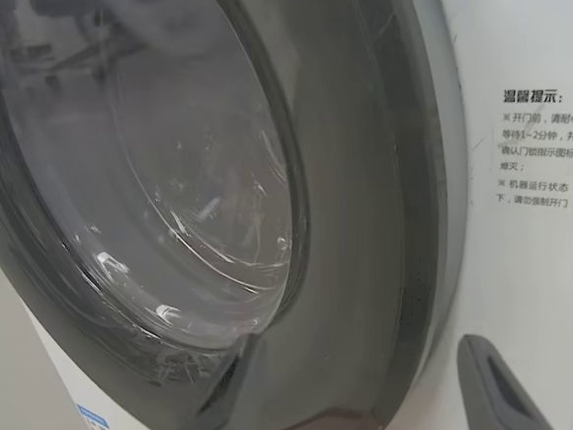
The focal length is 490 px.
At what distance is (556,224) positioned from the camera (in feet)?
0.665

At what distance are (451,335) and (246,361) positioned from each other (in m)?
0.188

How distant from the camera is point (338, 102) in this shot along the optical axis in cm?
21.1

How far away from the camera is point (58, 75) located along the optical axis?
0.432m

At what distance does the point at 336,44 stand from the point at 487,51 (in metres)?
0.061

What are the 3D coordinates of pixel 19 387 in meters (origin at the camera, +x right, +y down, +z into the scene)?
(-0.546, 0.350, 1.000)

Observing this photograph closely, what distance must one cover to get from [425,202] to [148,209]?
0.323m

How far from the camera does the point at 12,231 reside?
1.608ft

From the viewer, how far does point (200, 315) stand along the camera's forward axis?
43.7 cm

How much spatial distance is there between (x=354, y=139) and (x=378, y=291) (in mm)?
70

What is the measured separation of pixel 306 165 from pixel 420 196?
60 mm

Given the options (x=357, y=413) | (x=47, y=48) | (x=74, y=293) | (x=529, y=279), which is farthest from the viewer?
(x=74, y=293)

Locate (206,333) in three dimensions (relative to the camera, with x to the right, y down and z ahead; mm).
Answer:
(-70, 102, 419)

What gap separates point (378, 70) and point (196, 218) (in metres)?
0.269

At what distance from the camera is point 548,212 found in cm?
20.4

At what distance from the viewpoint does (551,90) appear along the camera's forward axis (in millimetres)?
191

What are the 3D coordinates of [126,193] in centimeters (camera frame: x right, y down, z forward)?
(-14.4, -1.7, 47.2)

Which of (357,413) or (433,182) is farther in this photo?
(357,413)

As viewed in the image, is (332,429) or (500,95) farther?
(332,429)

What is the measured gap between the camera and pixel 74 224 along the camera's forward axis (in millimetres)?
491

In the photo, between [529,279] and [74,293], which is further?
[74,293]

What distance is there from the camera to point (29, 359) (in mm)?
1091

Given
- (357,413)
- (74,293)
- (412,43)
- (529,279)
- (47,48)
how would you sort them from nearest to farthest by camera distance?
(412,43)
(529,279)
(357,413)
(47,48)
(74,293)
